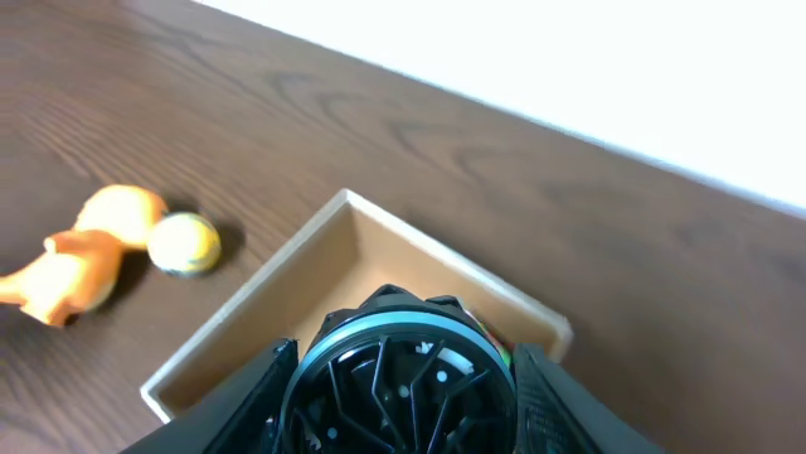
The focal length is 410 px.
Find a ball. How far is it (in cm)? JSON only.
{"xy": [183, 240], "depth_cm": 34.9}
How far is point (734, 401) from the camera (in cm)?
31.8
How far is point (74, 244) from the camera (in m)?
0.33
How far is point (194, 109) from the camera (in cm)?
52.1
